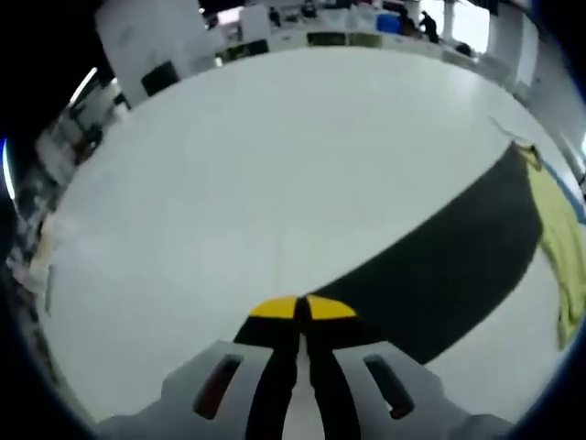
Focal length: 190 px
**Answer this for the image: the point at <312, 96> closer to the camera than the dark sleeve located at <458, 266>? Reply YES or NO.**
NO

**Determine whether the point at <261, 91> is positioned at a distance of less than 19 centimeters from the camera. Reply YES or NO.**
NO

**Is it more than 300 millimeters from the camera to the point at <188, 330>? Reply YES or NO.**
NO

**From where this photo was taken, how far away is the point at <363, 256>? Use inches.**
The depth is 5.3 inches.

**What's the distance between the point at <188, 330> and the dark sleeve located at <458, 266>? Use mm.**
About 220 millimeters.

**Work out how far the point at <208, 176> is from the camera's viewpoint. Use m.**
That's 0.200 meters.

